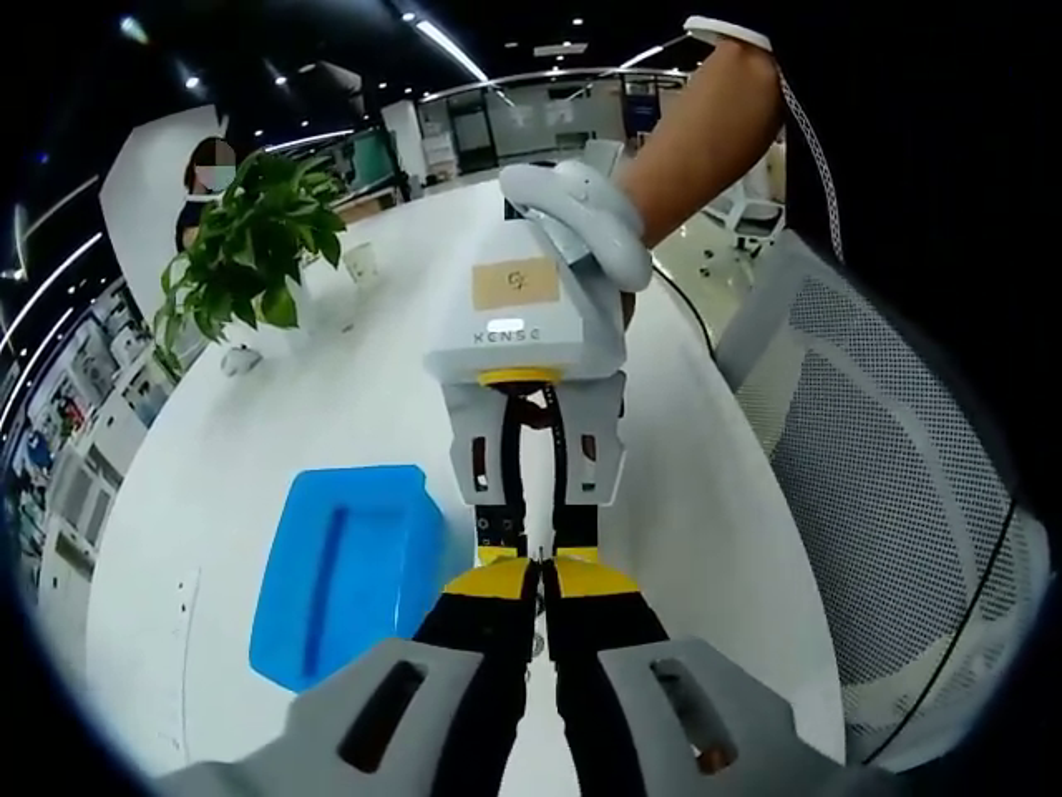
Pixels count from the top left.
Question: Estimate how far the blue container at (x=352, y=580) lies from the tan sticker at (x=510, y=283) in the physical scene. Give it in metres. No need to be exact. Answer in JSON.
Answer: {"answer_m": 0.24}

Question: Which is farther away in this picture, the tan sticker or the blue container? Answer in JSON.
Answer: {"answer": "blue container"}

